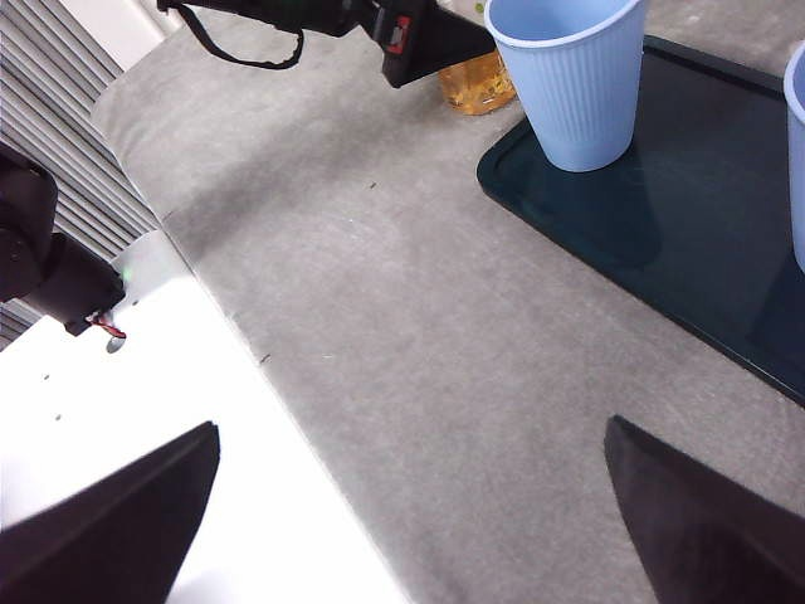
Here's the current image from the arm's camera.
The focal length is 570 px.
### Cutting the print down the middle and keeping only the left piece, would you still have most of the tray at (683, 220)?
no

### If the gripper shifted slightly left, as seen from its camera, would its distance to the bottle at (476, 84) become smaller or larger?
larger

